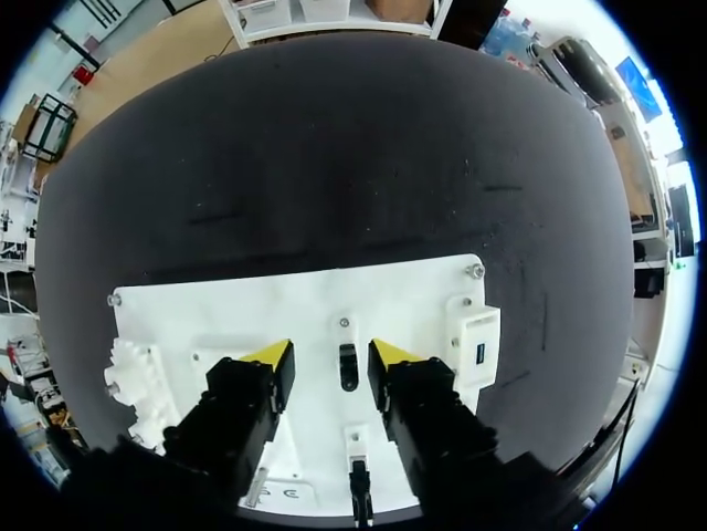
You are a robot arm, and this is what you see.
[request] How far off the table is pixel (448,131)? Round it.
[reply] Roughly 0 centimetres
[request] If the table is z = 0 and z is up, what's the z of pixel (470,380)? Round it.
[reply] Roughly 3 centimetres
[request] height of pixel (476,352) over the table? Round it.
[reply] Roughly 3 centimetres
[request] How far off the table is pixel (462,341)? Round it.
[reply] Roughly 3 centimetres
